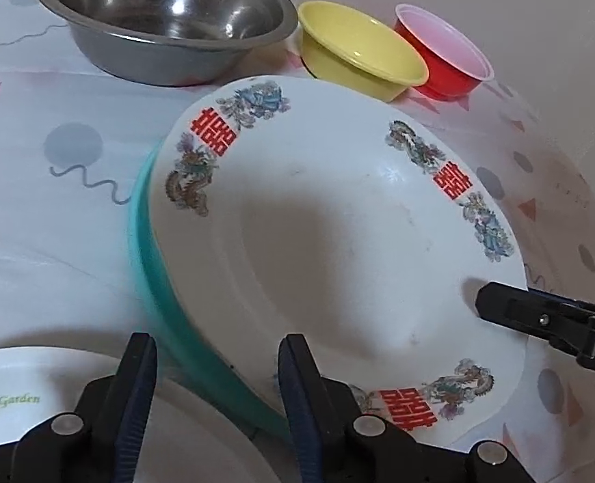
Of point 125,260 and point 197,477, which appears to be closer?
point 197,477

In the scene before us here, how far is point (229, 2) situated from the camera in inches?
11.08

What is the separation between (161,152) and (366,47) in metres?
0.266

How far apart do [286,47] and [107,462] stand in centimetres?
33.4

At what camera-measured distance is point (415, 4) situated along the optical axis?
0.448 m

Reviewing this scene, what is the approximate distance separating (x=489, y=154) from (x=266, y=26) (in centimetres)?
23.3

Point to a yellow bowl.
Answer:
[356,52]

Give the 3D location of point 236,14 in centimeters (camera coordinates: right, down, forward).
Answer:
(-4.0, -17.1, 28.2)

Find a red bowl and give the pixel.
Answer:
(444, 52)

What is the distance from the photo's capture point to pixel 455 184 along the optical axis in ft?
0.783

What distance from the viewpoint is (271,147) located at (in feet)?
0.694

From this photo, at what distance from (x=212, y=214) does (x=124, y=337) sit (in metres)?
0.063

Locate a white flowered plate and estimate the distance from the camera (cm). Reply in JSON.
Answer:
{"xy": [0, 414], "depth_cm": 10.6}

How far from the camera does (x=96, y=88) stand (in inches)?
8.52

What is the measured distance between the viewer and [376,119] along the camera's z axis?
243mm

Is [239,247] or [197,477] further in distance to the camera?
[239,247]

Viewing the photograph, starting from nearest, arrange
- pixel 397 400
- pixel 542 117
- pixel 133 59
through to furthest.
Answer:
pixel 397 400
pixel 133 59
pixel 542 117

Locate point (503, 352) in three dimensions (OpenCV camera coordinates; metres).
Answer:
(0.100, 0.052, 0.178)

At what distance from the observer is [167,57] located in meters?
0.205

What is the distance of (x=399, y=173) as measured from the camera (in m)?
0.242

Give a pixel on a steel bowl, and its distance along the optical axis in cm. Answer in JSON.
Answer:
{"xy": [163, 10], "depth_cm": 27.6}

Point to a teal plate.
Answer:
(150, 264)
